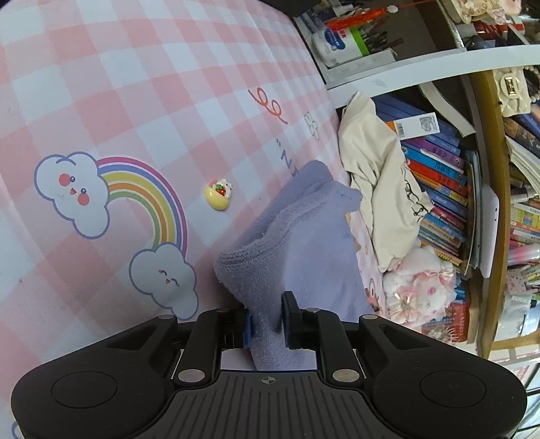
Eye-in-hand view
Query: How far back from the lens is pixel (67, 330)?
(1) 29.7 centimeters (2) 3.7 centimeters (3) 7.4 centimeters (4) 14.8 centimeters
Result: 3
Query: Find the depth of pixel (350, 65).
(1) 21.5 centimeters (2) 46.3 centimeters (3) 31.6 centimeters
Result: 2
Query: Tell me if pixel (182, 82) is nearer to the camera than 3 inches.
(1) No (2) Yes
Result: 1
